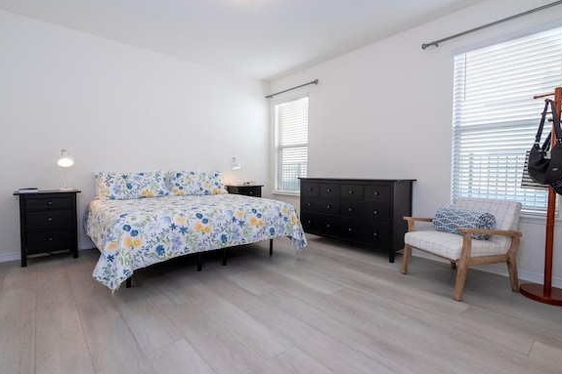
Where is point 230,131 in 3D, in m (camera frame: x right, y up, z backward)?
(-0.88, 0.97, -4.97)

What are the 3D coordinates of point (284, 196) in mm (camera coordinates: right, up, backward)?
(68, -174, -5230)

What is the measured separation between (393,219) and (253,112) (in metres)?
3.22

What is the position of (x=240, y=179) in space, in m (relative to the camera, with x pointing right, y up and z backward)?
(-0.72, 0.14, -5.15)

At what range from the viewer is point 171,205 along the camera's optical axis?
290 cm

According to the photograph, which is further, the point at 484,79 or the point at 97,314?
the point at 484,79

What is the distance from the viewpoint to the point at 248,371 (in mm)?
1447

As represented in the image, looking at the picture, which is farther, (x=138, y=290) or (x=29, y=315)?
(x=138, y=290)

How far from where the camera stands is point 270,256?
3.37 metres

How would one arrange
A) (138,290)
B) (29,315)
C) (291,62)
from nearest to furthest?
(29,315)
(138,290)
(291,62)

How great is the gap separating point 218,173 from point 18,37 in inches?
107

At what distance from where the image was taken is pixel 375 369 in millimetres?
1467

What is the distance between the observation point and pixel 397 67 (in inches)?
139

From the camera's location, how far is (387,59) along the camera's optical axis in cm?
363

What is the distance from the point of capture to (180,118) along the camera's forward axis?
4.38 m

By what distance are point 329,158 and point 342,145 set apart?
11.9 inches

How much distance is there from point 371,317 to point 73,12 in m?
4.09

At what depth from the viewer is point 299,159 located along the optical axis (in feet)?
16.4

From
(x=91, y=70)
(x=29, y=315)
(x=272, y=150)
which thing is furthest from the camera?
(x=272, y=150)

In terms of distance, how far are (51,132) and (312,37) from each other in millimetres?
3344

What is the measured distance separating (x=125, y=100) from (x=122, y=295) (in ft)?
8.92

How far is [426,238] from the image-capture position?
2558 mm

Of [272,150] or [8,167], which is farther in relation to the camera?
[272,150]
